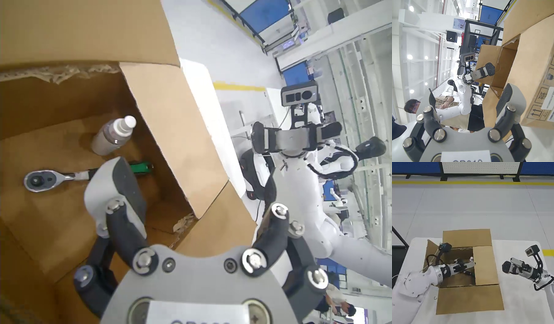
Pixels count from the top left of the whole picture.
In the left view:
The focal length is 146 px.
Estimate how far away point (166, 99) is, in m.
0.21
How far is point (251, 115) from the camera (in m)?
2.69
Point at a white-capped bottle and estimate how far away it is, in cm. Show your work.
Pixel: (111, 138)
Endpoints: (106, 123), (121, 146)
Span in pixels = sqrt((121 - 106)^2 + (146 - 123)^2) = 27 px
True span: about 3.8 cm
Depth = focal length * true span / span in pixels = 146 * 3.8 / 27 = 20.5 cm
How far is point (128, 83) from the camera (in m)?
0.17
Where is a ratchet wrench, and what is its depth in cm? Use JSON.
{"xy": [39, 180], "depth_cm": 18.5}
